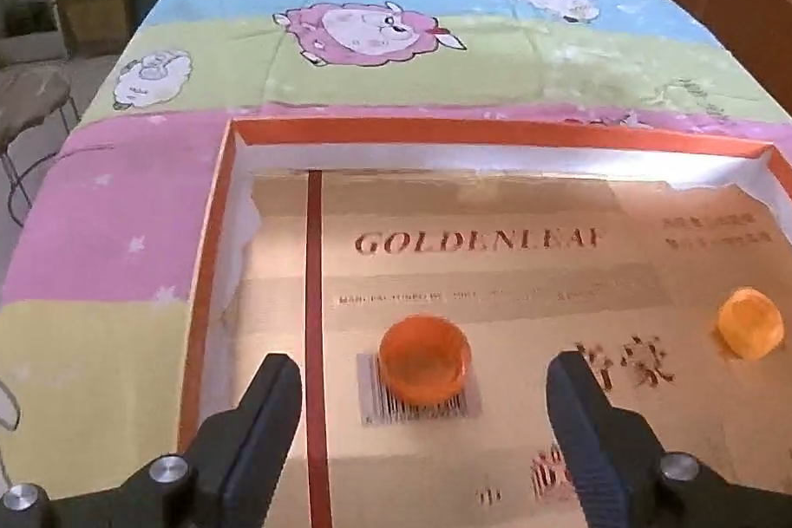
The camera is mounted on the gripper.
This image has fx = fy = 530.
- Find the distance between the colourful cartoon cloth located at (68, 404) and the round orange plastic cap located at (425, 353). Measure in cm. Digits only.
= 13.0
- Width across the round orange plastic cap located at (425, 353), please. Measure in cm. Digits only.
= 3.0
- The colourful cartoon cloth is how far from the camera (cm)? Digits only.
= 14.9
- Tell me how far into the scene the round orange plastic cap located at (425, 353) sits, measured from the camera. Measure in cm. Digits only.
= 17.2
